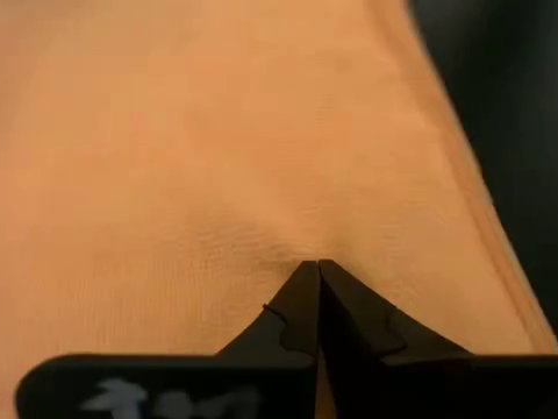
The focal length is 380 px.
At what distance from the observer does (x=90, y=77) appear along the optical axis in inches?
5.96

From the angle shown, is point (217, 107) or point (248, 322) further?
point (217, 107)

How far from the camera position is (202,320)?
11.0cm

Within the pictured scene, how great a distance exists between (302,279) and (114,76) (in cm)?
11.8

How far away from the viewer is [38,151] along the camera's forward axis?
0.451ft

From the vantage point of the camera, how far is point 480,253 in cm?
11.6

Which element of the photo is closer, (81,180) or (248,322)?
(248,322)

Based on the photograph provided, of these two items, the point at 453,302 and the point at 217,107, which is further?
the point at 217,107

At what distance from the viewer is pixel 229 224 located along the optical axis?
0.12m

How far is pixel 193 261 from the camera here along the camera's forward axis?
0.12 meters

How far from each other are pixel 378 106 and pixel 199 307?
9.5 cm

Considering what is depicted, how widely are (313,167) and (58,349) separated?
96mm

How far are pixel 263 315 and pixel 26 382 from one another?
0.136 feet

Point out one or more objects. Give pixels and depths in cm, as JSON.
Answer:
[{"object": "orange towel", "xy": [197, 175], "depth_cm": 13.1}]

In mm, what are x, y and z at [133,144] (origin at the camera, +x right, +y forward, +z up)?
(-53, 137, 23)

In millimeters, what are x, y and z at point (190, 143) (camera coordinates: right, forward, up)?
(-32, 136, 24)

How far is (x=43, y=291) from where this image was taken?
0.380ft

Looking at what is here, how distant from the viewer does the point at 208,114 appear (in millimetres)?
141
